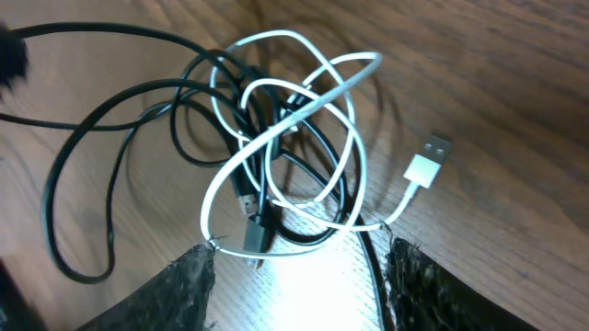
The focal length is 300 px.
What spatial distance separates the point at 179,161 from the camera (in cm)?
24.2

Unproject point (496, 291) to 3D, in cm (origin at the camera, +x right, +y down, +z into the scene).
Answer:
(10.1, 6.3, 14.5)

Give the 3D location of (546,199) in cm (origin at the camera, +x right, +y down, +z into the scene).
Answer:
(11.7, 1.6, 13.6)

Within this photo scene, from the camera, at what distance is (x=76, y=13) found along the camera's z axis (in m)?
0.309

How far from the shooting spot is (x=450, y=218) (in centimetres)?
15.4

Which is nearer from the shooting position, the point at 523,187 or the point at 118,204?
the point at 523,187

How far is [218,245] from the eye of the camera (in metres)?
0.211

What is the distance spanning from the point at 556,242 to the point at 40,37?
0.497 metres

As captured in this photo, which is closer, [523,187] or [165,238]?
[523,187]

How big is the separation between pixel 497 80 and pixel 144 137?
0.852ft

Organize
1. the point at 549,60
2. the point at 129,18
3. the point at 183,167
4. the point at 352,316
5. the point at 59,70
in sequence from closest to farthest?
the point at 549,60
the point at 352,316
the point at 183,167
the point at 129,18
the point at 59,70

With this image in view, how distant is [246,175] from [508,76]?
0.497ft

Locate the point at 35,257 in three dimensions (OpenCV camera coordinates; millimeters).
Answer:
(-310, 114, 358)

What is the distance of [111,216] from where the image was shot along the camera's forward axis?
28.6 cm

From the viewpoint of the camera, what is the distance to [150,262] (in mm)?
262

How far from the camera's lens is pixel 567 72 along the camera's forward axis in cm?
13.2

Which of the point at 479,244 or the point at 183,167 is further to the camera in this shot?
the point at 183,167

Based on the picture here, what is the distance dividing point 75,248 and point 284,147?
10.85 inches

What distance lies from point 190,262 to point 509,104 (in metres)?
0.156

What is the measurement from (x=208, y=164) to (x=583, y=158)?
0.213 meters

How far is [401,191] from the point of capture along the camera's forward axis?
16.5cm

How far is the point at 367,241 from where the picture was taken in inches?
6.83

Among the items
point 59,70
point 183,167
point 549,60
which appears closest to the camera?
point 549,60
